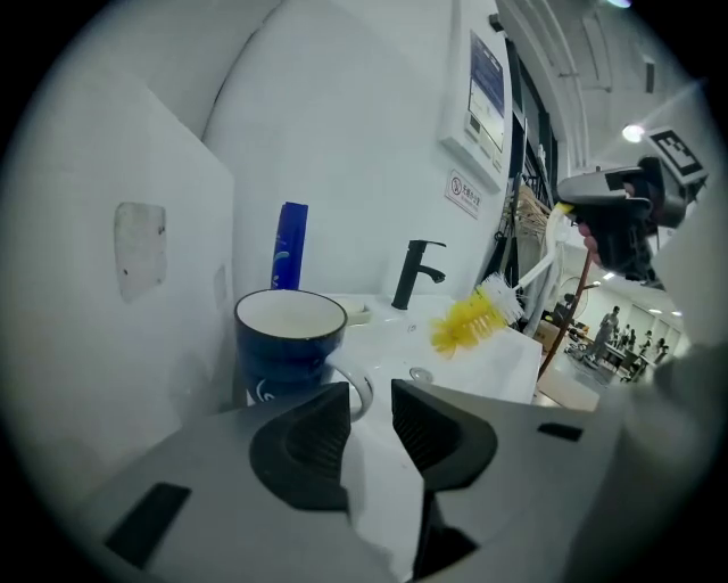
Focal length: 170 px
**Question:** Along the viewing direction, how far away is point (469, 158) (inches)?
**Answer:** 19.0

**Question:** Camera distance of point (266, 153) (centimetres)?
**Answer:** 25.8

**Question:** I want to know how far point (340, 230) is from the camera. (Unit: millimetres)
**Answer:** 399

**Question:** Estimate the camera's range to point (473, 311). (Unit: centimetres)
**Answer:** 17.5

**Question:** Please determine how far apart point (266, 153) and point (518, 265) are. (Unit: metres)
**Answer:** 0.979

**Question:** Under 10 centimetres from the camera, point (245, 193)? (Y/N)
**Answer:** N

